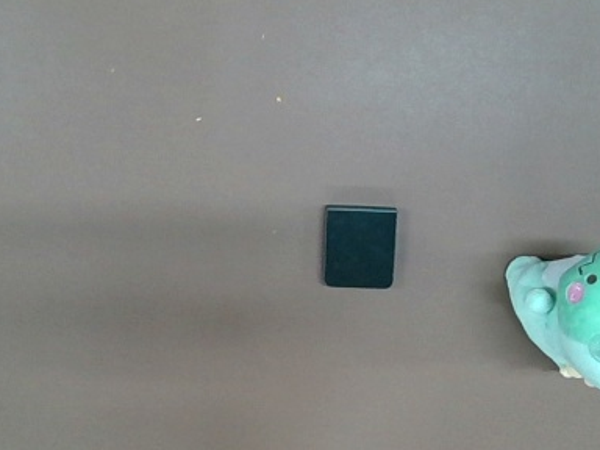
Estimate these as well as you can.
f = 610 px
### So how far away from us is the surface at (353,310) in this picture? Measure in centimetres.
63.8 cm

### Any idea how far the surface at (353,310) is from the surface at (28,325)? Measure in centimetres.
35.6 cm

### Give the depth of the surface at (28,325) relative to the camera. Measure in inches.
25.8 in

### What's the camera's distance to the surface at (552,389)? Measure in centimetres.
64.1 cm

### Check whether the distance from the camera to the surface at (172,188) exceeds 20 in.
Yes

